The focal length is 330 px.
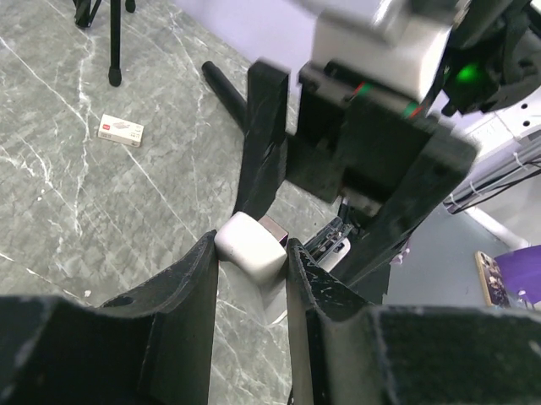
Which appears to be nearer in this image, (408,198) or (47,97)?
(408,198)

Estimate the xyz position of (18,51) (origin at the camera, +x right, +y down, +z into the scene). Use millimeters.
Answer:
(-344, -210, 449)

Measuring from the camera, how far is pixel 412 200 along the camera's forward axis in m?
0.153

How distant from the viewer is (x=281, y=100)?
0.536ft

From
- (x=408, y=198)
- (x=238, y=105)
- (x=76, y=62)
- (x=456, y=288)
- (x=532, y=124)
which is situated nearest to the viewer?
(x=408, y=198)

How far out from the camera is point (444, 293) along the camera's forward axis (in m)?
0.639

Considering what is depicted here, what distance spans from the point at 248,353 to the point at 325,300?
349 mm

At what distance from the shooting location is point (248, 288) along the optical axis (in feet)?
0.435

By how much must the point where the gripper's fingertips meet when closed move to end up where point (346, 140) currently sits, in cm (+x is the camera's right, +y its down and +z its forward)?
(4.6, -5.1, 2.5)

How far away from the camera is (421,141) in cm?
14.8

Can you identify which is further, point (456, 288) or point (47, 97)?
point (456, 288)

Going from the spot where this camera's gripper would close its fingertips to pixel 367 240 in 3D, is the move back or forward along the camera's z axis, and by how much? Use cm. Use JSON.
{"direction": "forward", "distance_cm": 2.1}

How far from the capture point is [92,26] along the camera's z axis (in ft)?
1.788

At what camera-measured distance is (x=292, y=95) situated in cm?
74.8

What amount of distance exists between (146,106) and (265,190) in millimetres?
390

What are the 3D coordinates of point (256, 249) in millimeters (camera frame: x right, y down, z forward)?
(-5, 16, 121)

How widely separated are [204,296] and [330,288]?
0.141ft

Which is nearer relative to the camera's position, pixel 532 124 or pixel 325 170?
pixel 325 170

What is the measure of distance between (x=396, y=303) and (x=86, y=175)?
1.670 feet

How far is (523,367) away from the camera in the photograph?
30 mm

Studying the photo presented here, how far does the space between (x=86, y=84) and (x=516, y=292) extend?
96.4 centimetres

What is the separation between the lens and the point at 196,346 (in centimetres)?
9.9

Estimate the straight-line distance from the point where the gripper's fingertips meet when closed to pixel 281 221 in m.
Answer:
0.377

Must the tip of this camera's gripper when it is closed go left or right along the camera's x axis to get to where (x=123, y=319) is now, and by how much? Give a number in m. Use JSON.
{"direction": "left", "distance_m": 0.016}

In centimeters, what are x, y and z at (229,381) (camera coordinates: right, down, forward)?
(-4.4, 19.6, 36.3)

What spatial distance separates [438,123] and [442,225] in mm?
716

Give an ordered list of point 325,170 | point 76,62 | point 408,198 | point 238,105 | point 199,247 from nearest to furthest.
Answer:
point 199,247 < point 408,198 < point 325,170 < point 76,62 < point 238,105
